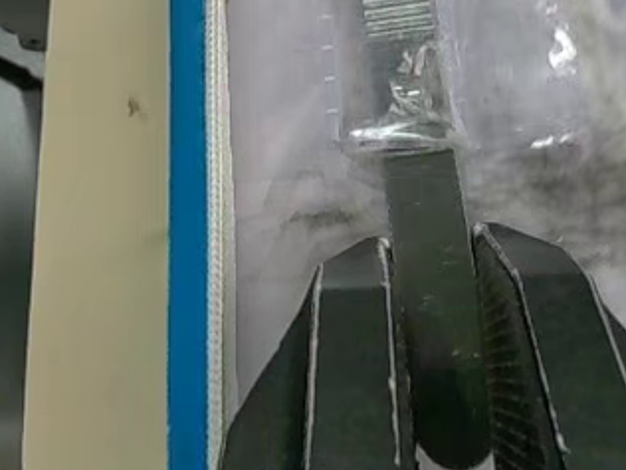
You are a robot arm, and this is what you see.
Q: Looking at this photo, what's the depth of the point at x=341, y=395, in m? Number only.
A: 0.067
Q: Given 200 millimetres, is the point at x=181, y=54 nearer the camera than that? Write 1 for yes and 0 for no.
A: 1
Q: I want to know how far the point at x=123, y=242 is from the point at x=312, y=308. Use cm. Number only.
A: 5.4
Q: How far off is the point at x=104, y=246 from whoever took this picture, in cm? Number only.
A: 12.4
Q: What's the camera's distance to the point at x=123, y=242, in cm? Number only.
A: 12.3
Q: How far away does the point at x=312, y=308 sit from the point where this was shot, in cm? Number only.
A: 7.9
